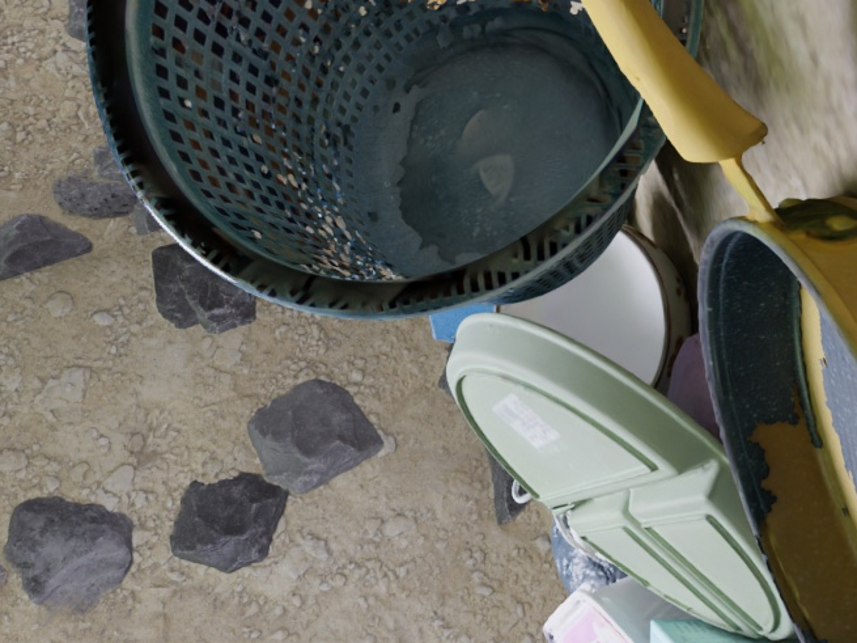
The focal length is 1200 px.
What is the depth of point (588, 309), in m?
0.616
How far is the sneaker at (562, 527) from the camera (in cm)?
80.1
